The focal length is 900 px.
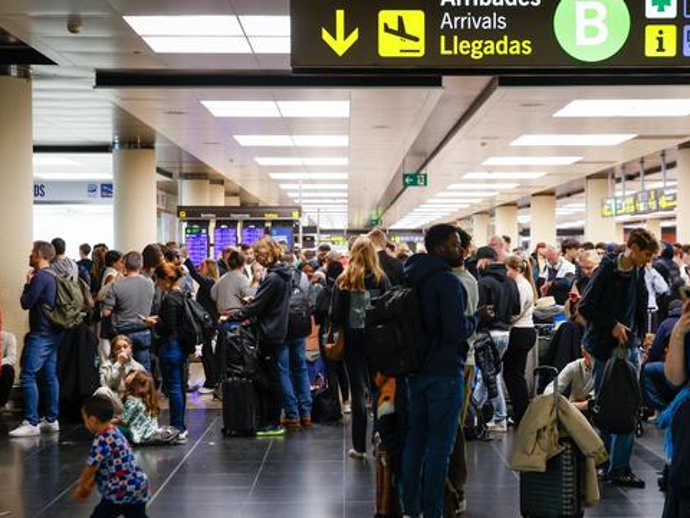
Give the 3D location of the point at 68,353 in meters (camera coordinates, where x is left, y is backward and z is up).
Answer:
(2.86, -9.42, -0.97)

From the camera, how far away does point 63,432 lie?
9.24 metres

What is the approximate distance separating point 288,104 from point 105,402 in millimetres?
7732

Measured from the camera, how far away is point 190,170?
2300 centimetres

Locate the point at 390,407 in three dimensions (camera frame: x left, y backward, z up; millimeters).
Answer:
(-290, -5731, -952)

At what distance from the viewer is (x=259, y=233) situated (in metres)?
19.7

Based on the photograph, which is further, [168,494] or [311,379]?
[311,379]

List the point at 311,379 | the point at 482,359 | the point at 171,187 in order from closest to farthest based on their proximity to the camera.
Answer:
the point at 482,359, the point at 311,379, the point at 171,187

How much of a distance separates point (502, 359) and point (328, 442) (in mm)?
1837

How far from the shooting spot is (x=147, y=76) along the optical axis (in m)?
11.0

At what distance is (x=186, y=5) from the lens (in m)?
7.68

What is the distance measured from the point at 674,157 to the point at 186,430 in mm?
16564

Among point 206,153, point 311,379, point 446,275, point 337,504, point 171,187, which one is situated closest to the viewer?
point 446,275

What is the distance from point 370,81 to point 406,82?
431mm

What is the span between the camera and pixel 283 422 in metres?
9.38

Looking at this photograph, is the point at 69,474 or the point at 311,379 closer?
the point at 69,474

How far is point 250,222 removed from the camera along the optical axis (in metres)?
19.9

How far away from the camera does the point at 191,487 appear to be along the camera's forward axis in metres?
6.88

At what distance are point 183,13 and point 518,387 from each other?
4.65 m

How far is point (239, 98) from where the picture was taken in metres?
11.7

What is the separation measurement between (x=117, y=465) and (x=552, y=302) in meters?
6.32

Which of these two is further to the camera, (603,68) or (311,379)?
(311,379)

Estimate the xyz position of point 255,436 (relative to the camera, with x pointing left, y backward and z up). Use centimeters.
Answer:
(88, -882, -174)
